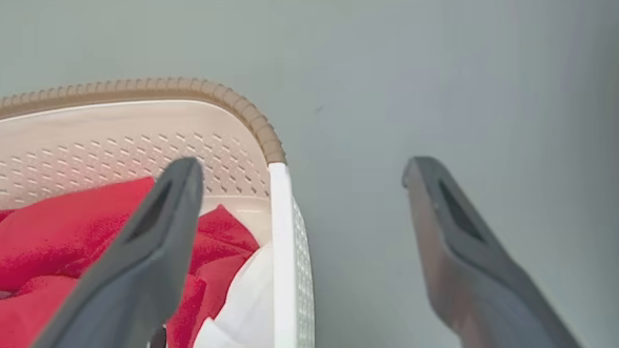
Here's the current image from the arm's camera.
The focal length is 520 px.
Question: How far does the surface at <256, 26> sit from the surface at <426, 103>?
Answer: Around 16.5 cm.

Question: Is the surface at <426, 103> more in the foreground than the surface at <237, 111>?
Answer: nope

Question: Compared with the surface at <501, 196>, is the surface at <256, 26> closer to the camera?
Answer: nope

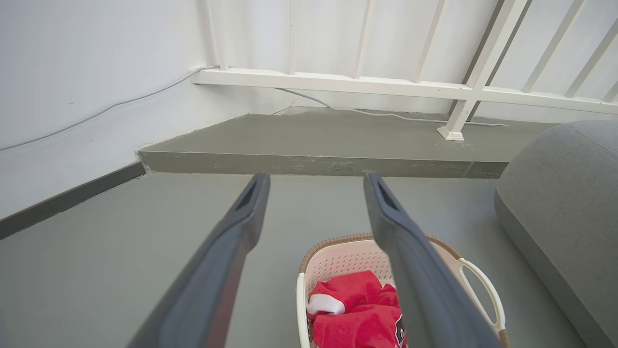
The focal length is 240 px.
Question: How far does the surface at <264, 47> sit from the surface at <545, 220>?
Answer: Around 88.3 cm.

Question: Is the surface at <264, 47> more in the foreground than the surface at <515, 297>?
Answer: nope

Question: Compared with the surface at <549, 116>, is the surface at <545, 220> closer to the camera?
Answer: yep

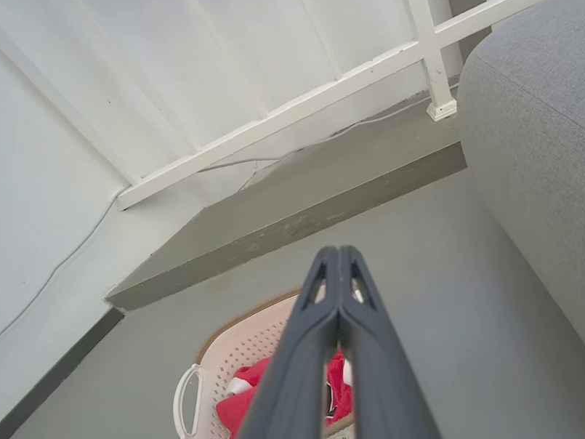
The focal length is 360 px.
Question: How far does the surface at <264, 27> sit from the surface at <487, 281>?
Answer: Around 86.2 cm.

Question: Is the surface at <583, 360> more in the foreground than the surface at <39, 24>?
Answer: yep

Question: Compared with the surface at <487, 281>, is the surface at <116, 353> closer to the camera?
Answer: nope

